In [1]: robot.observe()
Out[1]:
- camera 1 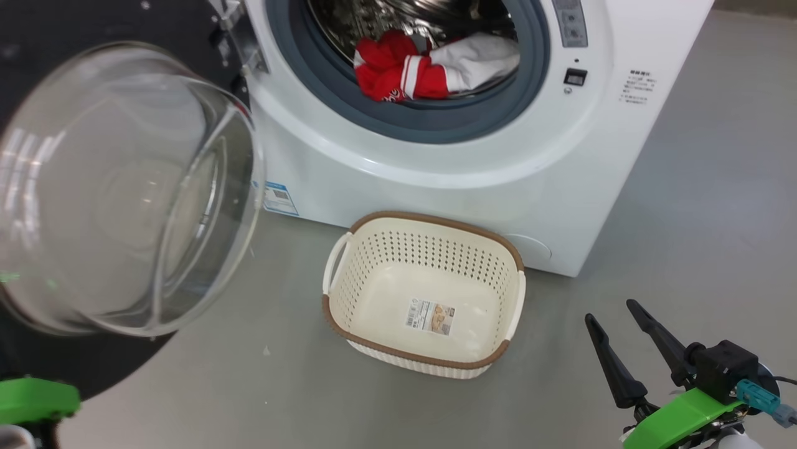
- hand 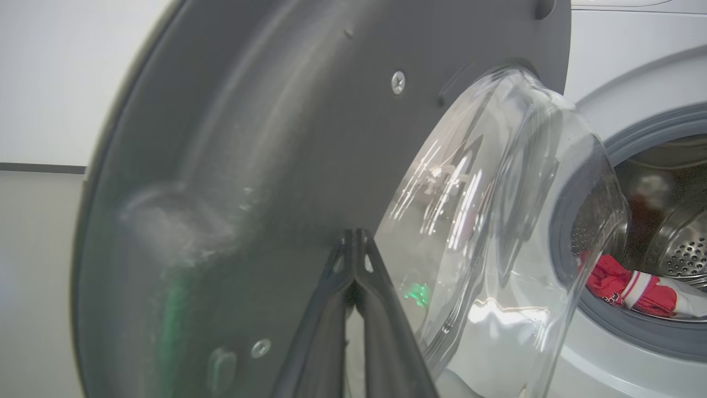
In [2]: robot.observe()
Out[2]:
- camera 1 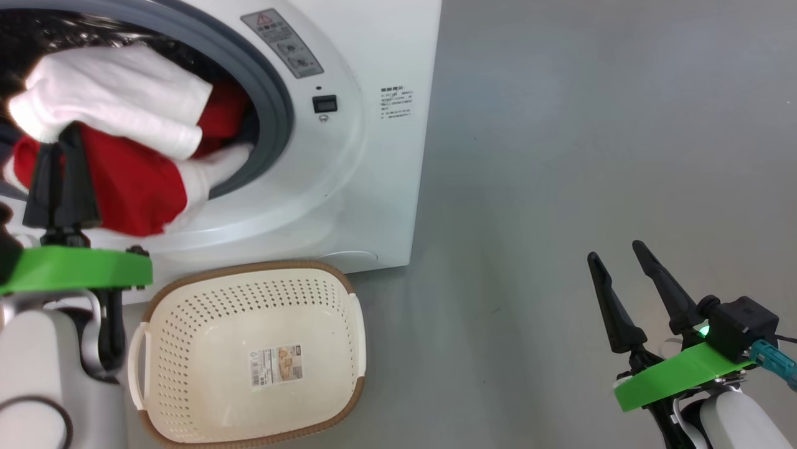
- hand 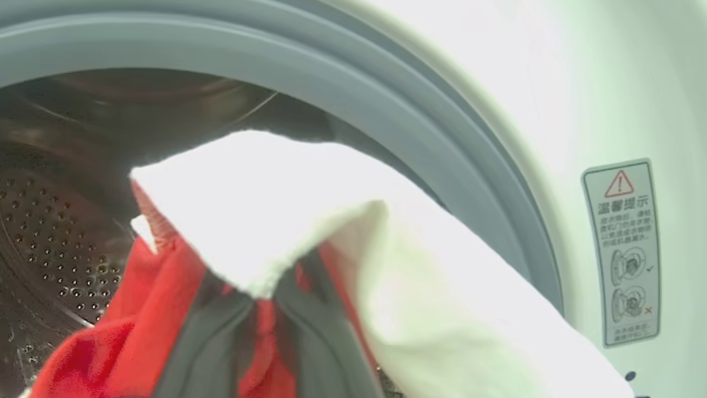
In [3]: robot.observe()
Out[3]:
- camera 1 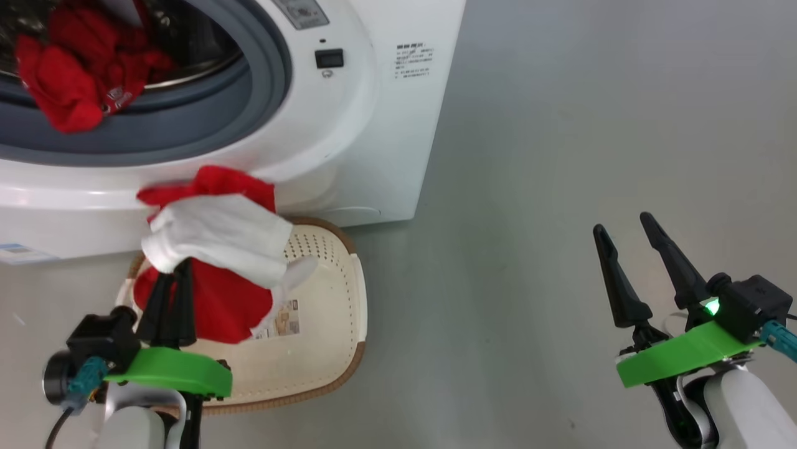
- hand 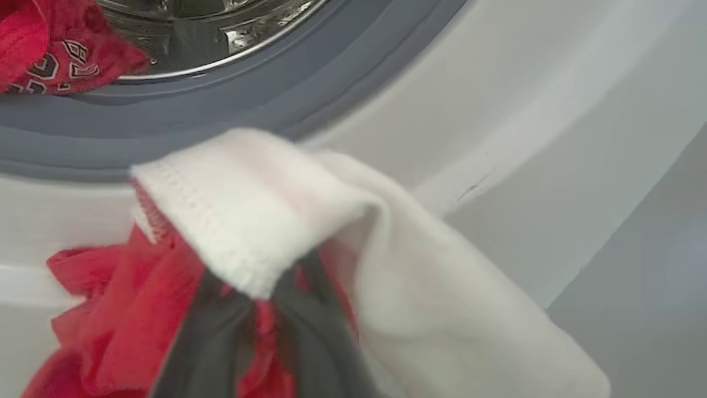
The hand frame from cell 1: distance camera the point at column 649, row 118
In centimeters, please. 30.9 centimeters.
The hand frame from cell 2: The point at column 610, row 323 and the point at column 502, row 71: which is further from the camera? The point at column 610, row 323.
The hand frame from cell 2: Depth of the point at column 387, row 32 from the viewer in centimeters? 15.1 centimeters.
